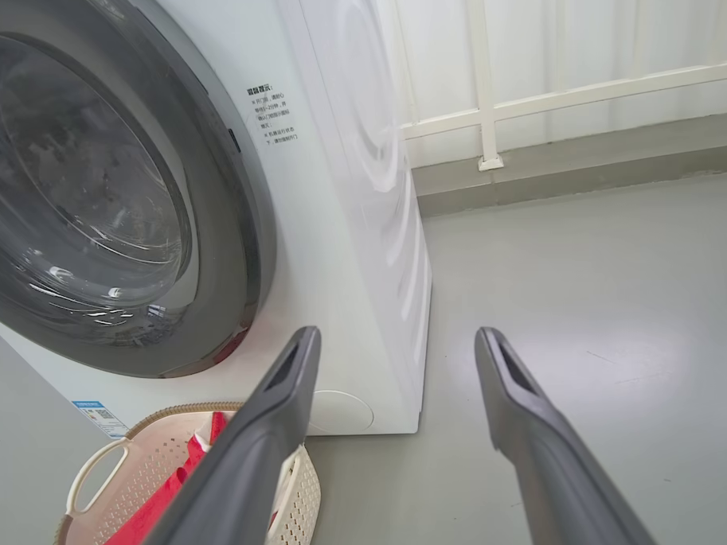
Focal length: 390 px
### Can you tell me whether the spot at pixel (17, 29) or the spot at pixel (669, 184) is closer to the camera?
the spot at pixel (17, 29)

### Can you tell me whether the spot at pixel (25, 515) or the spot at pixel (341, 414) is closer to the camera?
the spot at pixel (341, 414)

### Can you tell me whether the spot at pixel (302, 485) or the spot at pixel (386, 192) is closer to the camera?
the spot at pixel (302, 485)

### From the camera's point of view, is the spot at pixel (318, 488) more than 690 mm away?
no

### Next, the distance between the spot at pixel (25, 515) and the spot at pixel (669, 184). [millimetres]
1684 mm

